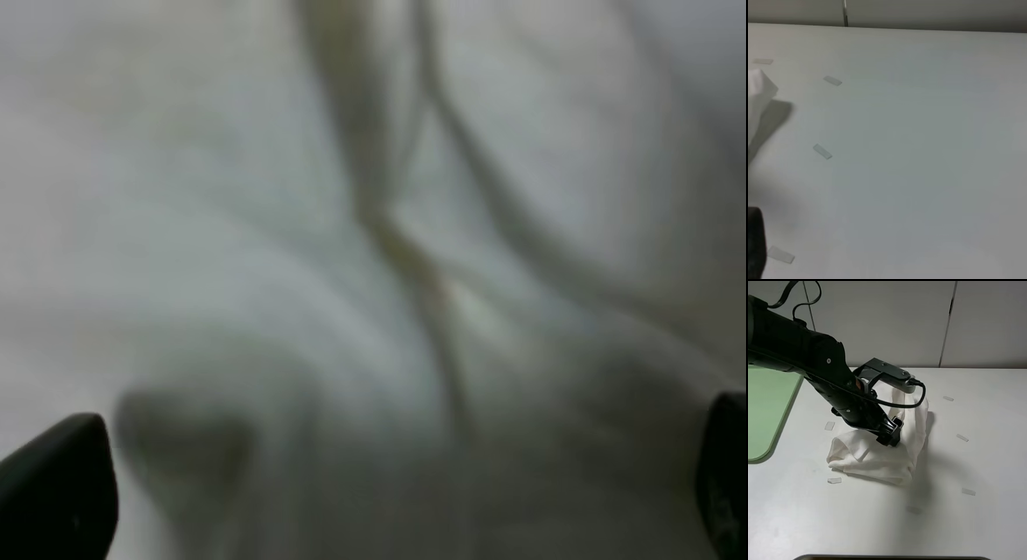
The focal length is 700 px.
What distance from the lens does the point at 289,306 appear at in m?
0.123

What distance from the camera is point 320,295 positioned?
0.123m
